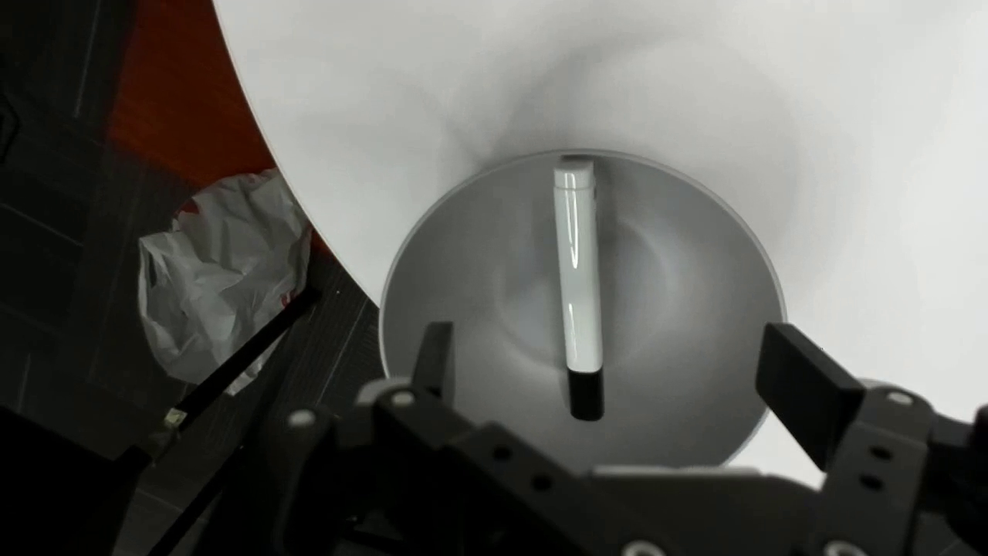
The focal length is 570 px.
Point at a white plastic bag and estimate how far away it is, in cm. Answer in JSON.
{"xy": [225, 265], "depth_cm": 90.3}
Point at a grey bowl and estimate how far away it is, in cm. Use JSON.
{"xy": [691, 294], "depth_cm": 28.2}
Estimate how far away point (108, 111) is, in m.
1.09
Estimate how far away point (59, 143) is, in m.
1.13
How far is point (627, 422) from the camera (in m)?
0.29
